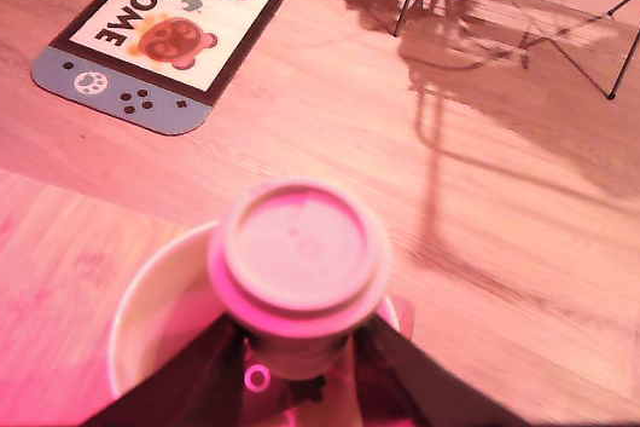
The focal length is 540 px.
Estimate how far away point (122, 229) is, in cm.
25.9
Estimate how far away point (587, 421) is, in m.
0.960
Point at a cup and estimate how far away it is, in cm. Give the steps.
Position in the image: (301, 254)
Endpoints: (235, 206), (357, 328)
Apparent span = sqrt((357 - 235)**2 + (328 - 206)**2) = 173 px
Physical span ~ 3.2 cm
Distance from the camera = focal length * physical span / apparent span = 540 * 3.2 / 173 = 10.0 cm
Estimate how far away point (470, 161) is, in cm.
128.0
